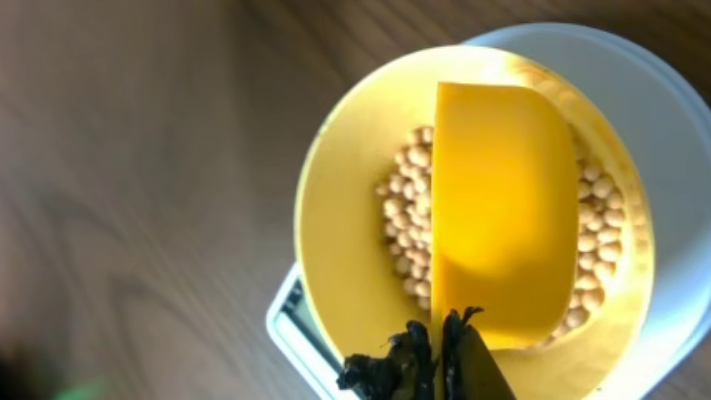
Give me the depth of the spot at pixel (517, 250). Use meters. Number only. 0.11
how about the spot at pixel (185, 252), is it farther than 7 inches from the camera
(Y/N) Y
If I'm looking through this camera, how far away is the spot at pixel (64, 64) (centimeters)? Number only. 42
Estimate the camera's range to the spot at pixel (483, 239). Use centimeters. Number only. 11
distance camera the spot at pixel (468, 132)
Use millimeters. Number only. 118
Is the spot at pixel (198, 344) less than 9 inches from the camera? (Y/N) N
